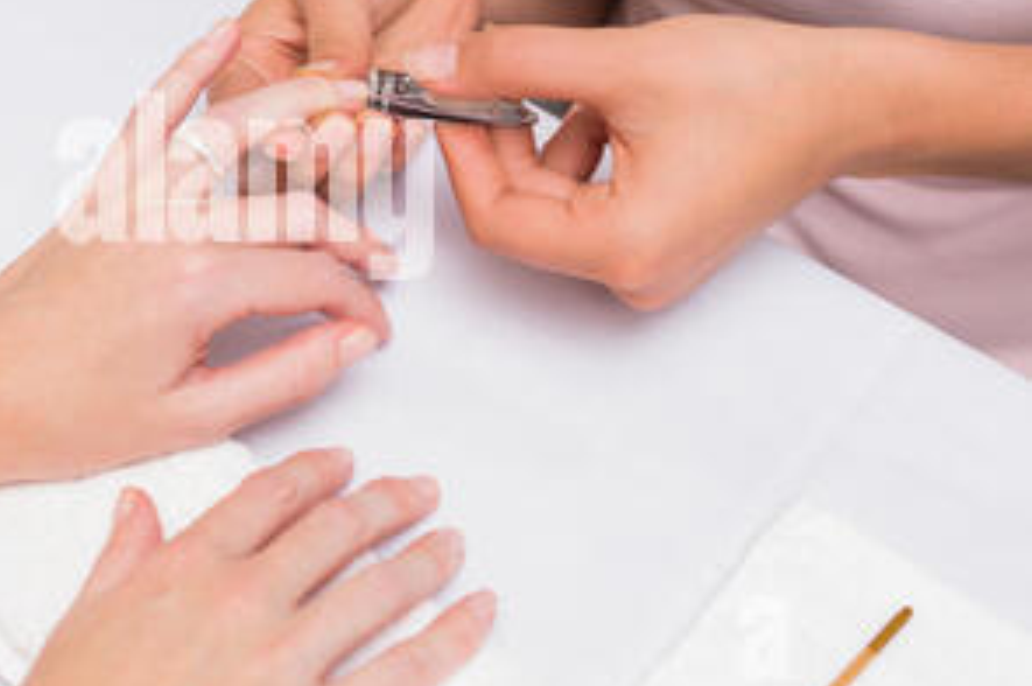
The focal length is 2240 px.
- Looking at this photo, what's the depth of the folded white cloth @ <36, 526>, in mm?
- Somewhere near 681 millimetres.
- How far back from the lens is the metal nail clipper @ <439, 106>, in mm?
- The depth is 712 millimetres.
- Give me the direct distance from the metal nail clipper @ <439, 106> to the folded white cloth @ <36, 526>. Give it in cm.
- approx 18 centimetres
